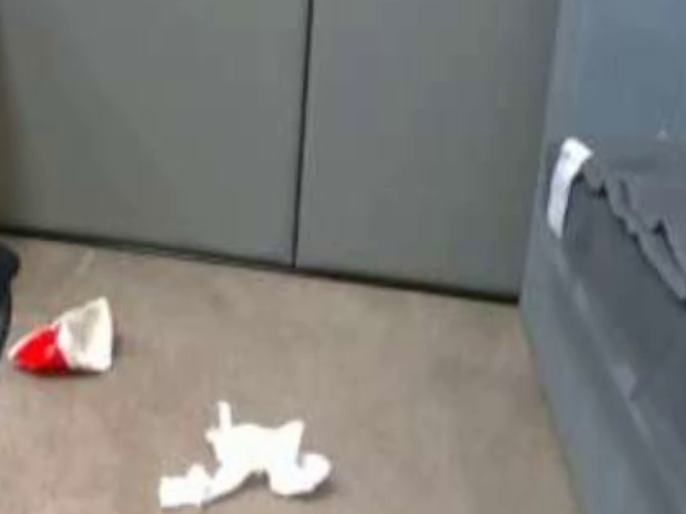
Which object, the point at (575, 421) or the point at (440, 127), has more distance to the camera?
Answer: Given the point at (575, 421) and the point at (440, 127), the farther one from the lens is the point at (440, 127).
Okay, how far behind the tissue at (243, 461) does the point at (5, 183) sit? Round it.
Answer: Measured from the camera, the point at (5, 183) sits behind the tissue at (243, 461) by 51 centimeters.
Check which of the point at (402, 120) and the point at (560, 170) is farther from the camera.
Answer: Ranking the point at (402, 120) and the point at (560, 170) by depth, the farther comes out as the point at (402, 120).
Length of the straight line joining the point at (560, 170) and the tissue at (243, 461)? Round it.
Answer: The segment joining the point at (560, 170) and the tissue at (243, 461) has a length of 48 centimeters.
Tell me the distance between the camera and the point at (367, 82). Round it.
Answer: From the lens, the point at (367, 82) is about 142 centimeters away.
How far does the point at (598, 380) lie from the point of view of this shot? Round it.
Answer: The point at (598, 380) lies at roughly 94 centimeters from the camera.
